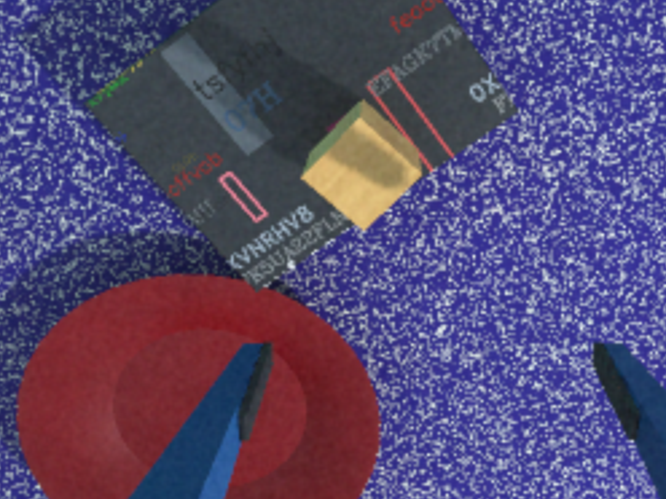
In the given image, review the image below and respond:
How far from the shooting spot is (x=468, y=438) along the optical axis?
30.9 cm

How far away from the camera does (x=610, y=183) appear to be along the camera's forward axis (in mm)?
249

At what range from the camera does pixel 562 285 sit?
10.68 inches

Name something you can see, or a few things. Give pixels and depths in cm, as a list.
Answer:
- box (294, 87): 21.5 cm
- plate (154, 379): 30.0 cm
- block (363, 164): 19.8 cm

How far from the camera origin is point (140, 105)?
0.730ft

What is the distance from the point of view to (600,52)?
0.226 m

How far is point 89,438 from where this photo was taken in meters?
0.309

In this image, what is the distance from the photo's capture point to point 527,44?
227 millimetres
